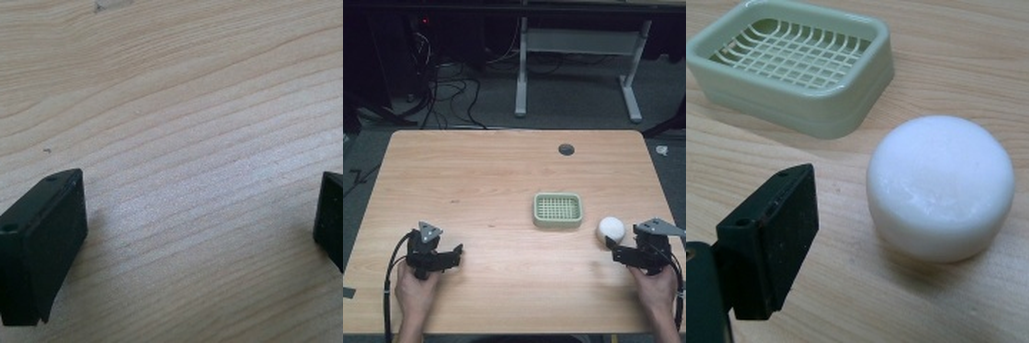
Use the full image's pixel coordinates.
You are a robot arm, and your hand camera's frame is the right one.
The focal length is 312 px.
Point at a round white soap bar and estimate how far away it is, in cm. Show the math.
Position in the image: (941, 186)
Opposite edges: (866, 189), (1014, 189)
Apparent size = 1014 - 866 = 148 px
Actual size ≈ 6.2 cm
Depth = focal length · actual size / apparent size = 312 · 6.2 / 148 = 13.1 cm
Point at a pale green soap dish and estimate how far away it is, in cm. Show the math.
Position in the image: (792, 66)
Opposite edges: (686, 43), (886, 86)
Apparent size = √((886 - 686)² + (86 - 43)²) = 205 px
Actual size ≈ 13.1 cm
Depth = focal length · actual size / apparent size = 312 · 13.1 / 205 = 19.9 cm
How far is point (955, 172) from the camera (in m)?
0.13
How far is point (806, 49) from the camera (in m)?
0.22
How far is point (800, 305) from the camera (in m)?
0.14
